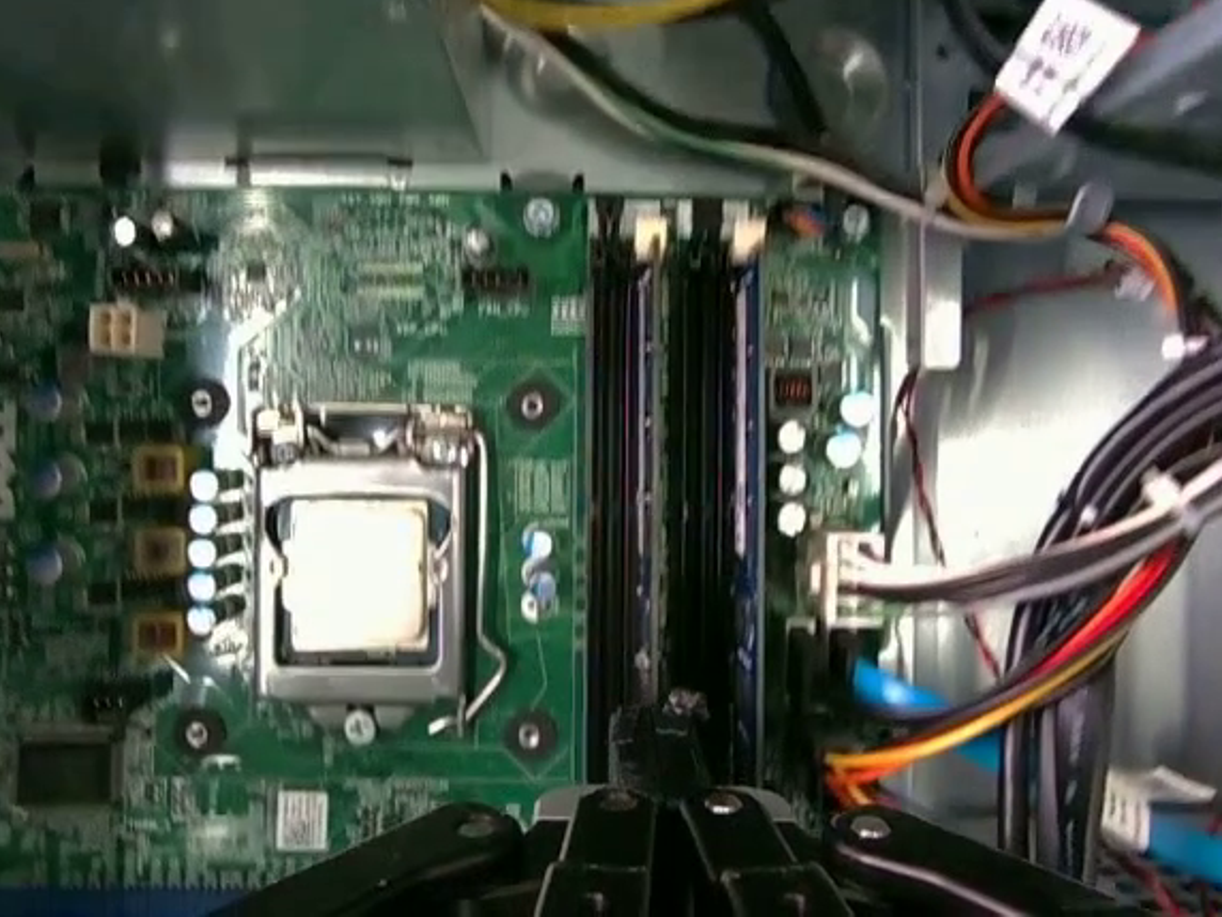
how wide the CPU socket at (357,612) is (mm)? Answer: 46
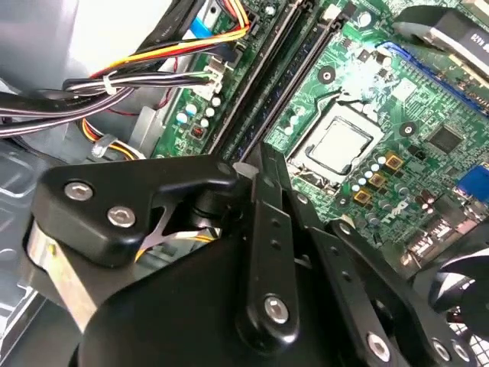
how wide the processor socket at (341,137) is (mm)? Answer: 54
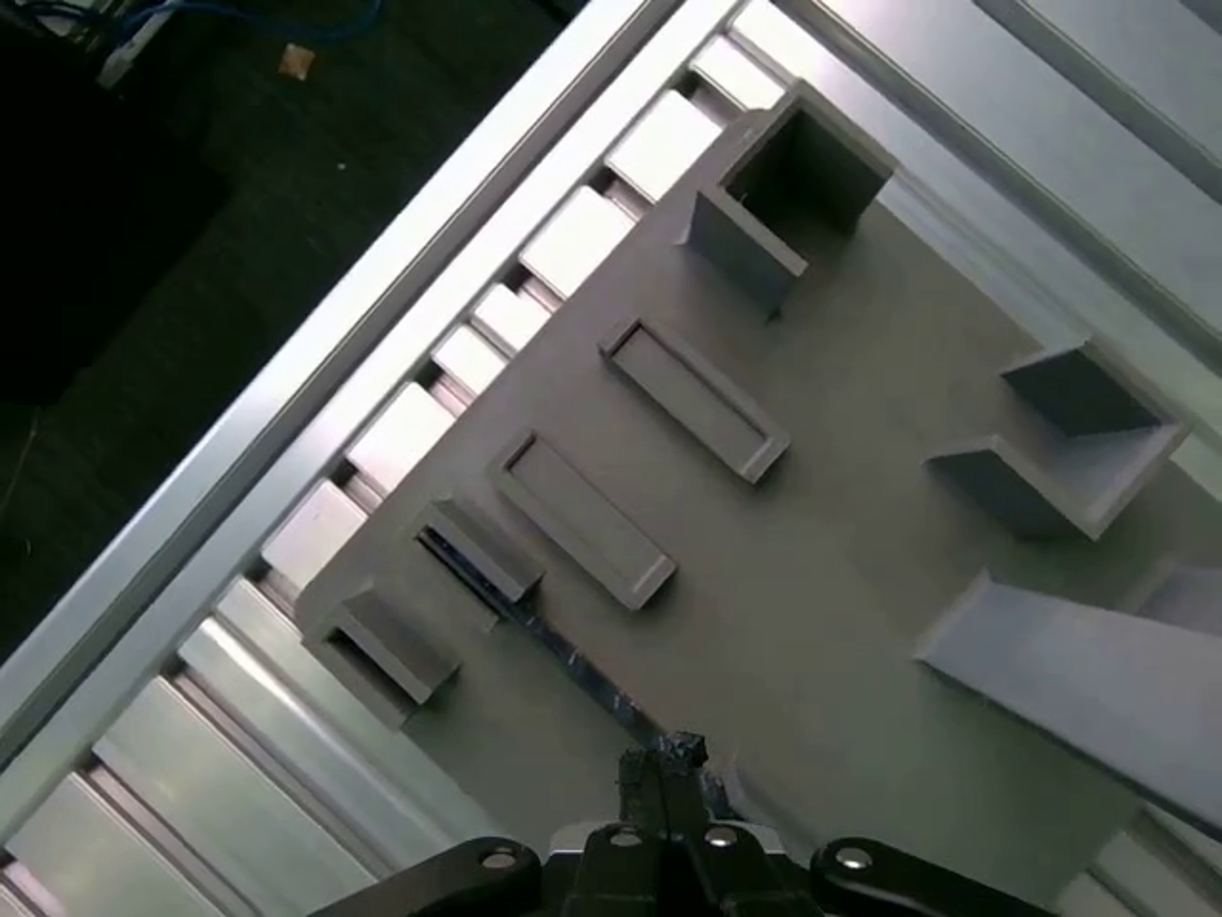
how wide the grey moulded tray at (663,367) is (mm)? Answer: 18
